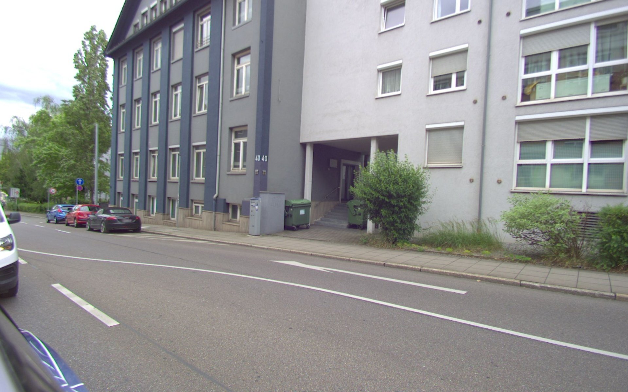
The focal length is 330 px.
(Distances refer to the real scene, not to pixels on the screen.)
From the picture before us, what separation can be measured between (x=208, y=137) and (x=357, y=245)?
10.8 m

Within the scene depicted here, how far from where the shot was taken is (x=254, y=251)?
36.5 feet

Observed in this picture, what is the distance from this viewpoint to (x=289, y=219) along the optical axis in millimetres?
15359

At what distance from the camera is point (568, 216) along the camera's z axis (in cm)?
781

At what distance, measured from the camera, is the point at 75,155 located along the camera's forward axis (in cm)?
3520

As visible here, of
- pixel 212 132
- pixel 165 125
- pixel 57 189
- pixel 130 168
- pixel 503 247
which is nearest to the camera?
pixel 503 247

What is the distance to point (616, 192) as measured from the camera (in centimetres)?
902

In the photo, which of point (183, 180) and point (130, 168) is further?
point (130, 168)

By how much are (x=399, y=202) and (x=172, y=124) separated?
16.3 metres

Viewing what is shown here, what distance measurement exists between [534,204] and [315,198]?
36.8 ft

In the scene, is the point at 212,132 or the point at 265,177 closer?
the point at 265,177

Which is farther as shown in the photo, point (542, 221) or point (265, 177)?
point (265, 177)

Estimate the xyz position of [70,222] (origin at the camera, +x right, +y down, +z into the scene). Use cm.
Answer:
(-1581, 179, 2159)

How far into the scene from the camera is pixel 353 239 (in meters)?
12.7

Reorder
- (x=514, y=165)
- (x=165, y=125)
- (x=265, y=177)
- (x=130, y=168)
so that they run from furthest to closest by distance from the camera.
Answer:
(x=130, y=168) > (x=165, y=125) > (x=265, y=177) > (x=514, y=165)

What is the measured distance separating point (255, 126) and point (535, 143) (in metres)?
11.2

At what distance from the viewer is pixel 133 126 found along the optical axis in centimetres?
2521

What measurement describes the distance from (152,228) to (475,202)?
17.5 m

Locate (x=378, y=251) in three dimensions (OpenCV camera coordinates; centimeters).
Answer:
(218, 173, 1031)

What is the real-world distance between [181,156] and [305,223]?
9.25 metres

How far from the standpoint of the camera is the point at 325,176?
18.8 meters

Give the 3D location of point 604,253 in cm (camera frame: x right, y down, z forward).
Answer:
(666, 130, 736)

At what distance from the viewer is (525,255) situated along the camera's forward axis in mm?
8360
